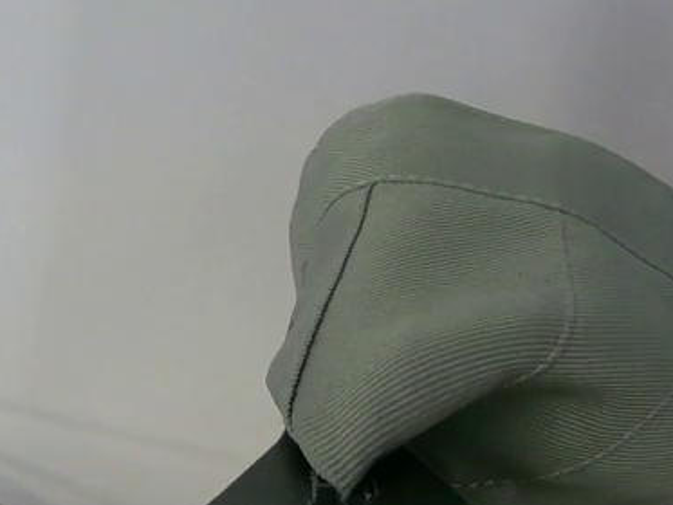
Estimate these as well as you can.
In camera coordinates, the point at column 432, row 495 has a depth of 9 centimetres.
The segment joining the point at column 388, row 374 and the point at column 520, row 9 has a length of 32 centimetres.
Comparing the point at column 9, row 188 and the point at column 269, row 406, the smaller distance from the camera belongs to the point at column 9, row 188.
The distance separating the point at column 269, row 406 and the point at column 251, row 195 is roughly 22 centimetres.
Measured in 3D, the distance from the point at column 6, row 82 to the point at column 432, row 495 is 40 centimetres.
